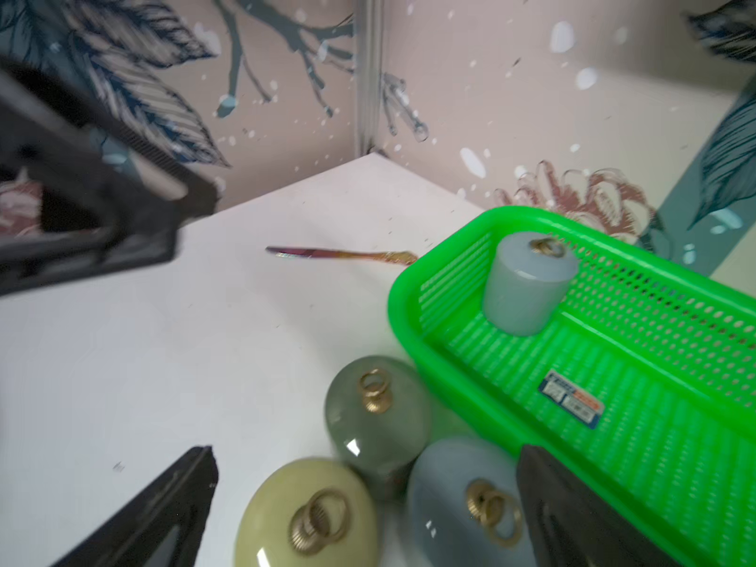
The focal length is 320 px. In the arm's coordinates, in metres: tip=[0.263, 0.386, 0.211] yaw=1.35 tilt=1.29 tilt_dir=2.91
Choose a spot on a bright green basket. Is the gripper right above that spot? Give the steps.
Bright green basket: at (645, 393)
Going straight down, the gripper lands at: (356, 545)
Error right in the picture ~ 0.297 m
Error up in the picture ~ 0.136 m
Picture right, in the arm's axes = (cos(yaw), sin(yaw)) = (cos(1.35), sin(1.35)) = (0.219, 0.976)
Picture up, in the arm's axes = (-sin(yaw), cos(yaw)) = (-0.976, 0.219)
Move = error right * picture right + error up * picture up = 0.297 * (0.219, 0.976) + 0.136 * (-0.976, 0.219) = (-0.068, 0.320) m
Target = tip + move = (0.263, 0.386) + (-0.068, 0.320) = (0.195, 0.706) m
Distance to move = sqrt((-0.068)**2 + 0.320**2) = 0.327 m
Lined up (within 0.02 m)? 0.327 >= 0.02, so no
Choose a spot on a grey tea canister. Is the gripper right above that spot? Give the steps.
Grey tea canister: at (527, 285)
Going straight down, the gripper lands at: (356, 545)
Error right in the picture ~ 0.169 m
Error up in the picture ~ 0.202 m
Picture right, in the arm's axes = (cos(yaw), sin(yaw)) = (cos(1.35), sin(1.35)) = (0.219, 0.976)
Picture up, in the arm's axes = (-sin(yaw), cos(yaw)) = (-0.976, 0.219)
Move = error right * picture right + error up * picture up = 0.169 * (0.219, 0.976) + 0.202 * (-0.976, 0.219) = (-0.160, 0.209) m
Target = tip + move = (0.263, 0.386) + (-0.160, 0.209) = (0.103, 0.595) m
Distance to move = sqrt((-0.160)**2 + 0.209**2) = 0.263 m
Lined up (within 0.02 m)? 0.263 >= 0.02, so no
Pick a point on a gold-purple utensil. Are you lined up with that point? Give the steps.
Gold-purple utensil: at (340, 254)
Going straight down, the gripper lands at: (356, 545)
Error right in the picture ~ -0.030 m
Error up in the picture ~ 0.342 m
Picture right, in the arm's axes = (cos(yaw), sin(yaw)) = (cos(1.35), sin(1.35)) = (0.219, 0.976)
Picture up, in the arm's axes = (-sin(yaw), cos(yaw)) = (-0.976, 0.219)
Move = error right * picture right + error up * picture up = -0.030 * (0.219, 0.976) + 0.342 * (-0.976, 0.219) = (-0.340, 0.046) m
Target = tip + move = (0.263, 0.386) + (-0.340, 0.046) = (-0.077, 0.432) m
Distance to move = sqrt((-0.340)**2 + 0.046**2) = 0.343 m
Lined up (within 0.02 m)? 0.343 >= 0.02, so no
